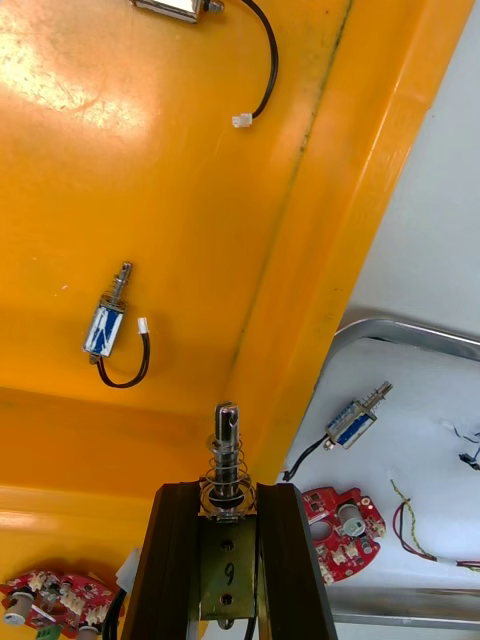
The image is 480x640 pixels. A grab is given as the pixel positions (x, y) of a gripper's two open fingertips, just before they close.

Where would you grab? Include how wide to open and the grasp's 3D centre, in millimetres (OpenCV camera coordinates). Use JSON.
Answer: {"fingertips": [[335, 399], [371, 428]], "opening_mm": 39, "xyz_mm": [83, 70, 263]}

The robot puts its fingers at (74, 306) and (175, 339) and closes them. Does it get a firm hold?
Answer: Yes

